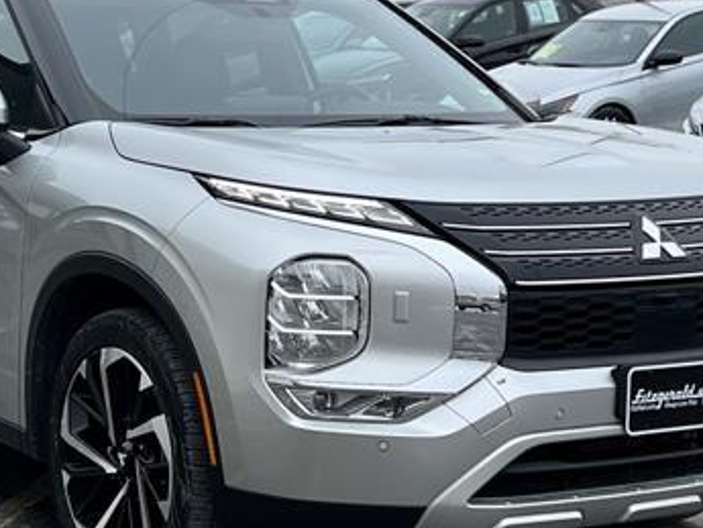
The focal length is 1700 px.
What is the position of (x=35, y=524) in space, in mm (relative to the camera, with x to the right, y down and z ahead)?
(-986, 816, 5277)

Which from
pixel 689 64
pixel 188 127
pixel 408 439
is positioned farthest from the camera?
pixel 689 64

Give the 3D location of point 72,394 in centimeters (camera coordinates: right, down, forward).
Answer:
(-75, 35, 454)

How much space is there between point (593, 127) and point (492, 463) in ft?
5.52

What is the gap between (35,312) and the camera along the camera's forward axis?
4.68m

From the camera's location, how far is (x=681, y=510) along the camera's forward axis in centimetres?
422

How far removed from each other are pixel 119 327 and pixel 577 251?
3.86 feet

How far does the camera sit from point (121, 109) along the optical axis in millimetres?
4775

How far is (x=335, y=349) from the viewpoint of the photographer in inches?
155

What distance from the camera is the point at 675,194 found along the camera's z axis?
429 cm

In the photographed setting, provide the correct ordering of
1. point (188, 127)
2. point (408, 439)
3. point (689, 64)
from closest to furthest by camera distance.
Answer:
point (408, 439)
point (188, 127)
point (689, 64)

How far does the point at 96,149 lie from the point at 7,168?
1.27ft

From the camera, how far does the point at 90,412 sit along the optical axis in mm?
4497

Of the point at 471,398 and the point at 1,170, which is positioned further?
the point at 1,170

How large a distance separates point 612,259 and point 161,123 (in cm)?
136

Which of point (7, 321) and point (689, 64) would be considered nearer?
point (7, 321)

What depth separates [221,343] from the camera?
13.1ft

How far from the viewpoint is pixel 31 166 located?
474cm

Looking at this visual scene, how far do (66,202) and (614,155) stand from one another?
1466mm

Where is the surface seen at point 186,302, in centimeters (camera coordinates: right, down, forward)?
(-40, 9, 410)

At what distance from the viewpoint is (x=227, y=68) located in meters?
5.09

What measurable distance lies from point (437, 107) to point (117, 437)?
1.56 meters

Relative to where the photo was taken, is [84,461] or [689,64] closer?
[84,461]
